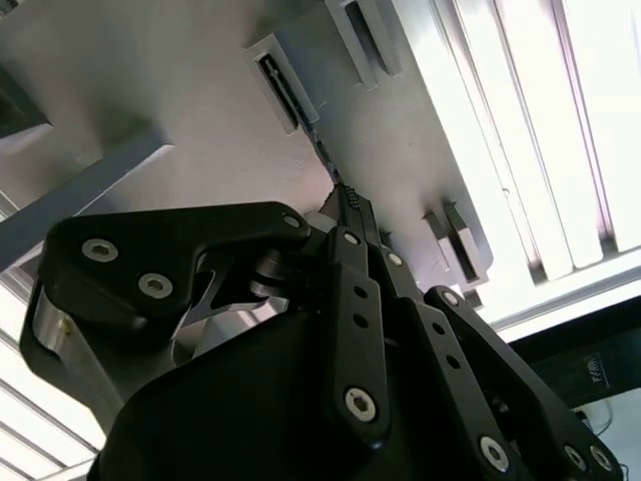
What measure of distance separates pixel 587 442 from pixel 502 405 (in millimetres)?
18

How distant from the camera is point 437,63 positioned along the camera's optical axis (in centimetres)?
17.2

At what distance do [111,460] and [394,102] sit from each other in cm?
16.4

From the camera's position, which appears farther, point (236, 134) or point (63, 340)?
point (236, 134)

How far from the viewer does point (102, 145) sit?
187mm

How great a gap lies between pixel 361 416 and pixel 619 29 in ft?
0.639

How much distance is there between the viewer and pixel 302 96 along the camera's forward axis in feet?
0.498

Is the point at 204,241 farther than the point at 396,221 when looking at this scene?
No

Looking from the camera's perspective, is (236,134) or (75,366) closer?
(75,366)

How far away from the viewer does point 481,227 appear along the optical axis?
0.679ft

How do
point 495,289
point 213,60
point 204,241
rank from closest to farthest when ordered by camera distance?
point 204,241, point 213,60, point 495,289

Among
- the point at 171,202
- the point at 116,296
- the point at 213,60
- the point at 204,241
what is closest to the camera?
the point at 116,296

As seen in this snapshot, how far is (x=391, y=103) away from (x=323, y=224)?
74 mm

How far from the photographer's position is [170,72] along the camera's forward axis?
6.74 inches

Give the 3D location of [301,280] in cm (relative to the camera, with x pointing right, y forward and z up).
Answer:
(-0.5, 11.5, -1.2)

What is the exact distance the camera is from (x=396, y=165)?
190 millimetres

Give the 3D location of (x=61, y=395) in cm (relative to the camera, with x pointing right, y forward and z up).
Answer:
(-18.9, 28.7, -11.6)

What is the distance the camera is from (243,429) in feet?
0.199

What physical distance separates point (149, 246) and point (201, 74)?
0.115 metres

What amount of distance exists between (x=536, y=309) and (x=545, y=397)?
0.557 feet

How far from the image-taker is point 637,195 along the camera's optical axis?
20.3 centimetres

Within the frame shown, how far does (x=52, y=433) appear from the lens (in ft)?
1.021

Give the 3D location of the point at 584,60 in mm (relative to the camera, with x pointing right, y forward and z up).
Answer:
(116, 171, 77)
